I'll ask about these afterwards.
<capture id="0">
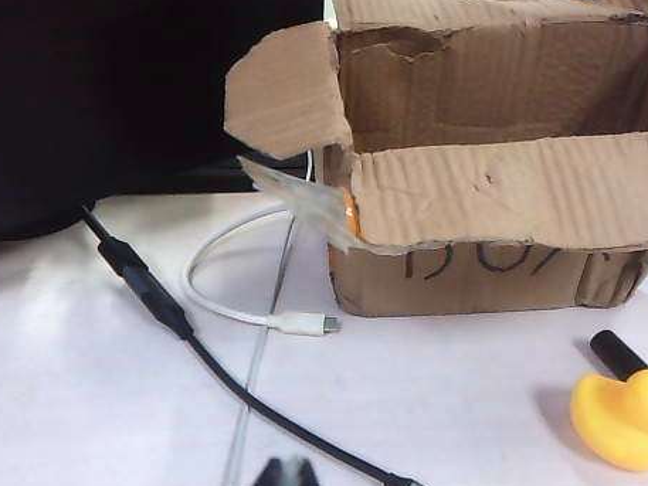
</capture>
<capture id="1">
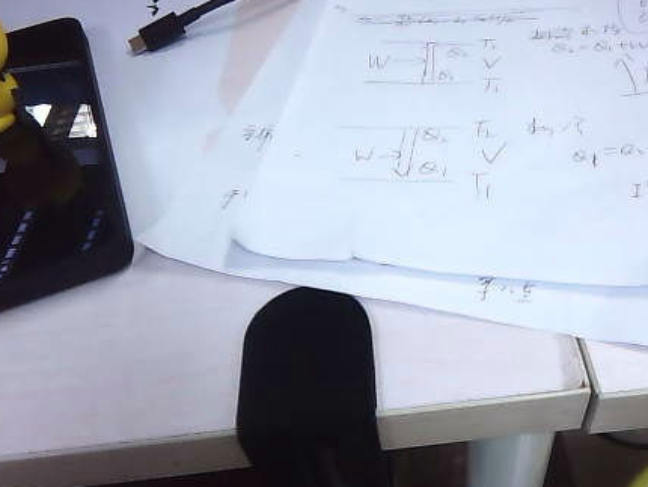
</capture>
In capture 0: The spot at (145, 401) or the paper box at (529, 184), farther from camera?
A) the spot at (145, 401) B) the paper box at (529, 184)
A
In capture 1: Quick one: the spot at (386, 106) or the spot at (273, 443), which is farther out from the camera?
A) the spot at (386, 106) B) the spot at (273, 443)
A
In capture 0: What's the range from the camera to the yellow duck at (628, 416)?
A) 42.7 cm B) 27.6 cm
B
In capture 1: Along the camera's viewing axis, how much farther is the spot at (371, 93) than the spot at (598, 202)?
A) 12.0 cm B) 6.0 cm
B
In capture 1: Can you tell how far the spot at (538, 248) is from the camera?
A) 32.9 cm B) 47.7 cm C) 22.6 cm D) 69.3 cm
C
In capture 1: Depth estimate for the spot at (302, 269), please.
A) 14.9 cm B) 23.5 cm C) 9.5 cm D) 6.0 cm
B
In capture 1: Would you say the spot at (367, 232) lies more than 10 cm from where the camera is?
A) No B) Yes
B
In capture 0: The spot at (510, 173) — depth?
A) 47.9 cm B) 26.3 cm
B
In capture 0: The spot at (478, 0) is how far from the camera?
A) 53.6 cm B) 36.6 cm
B
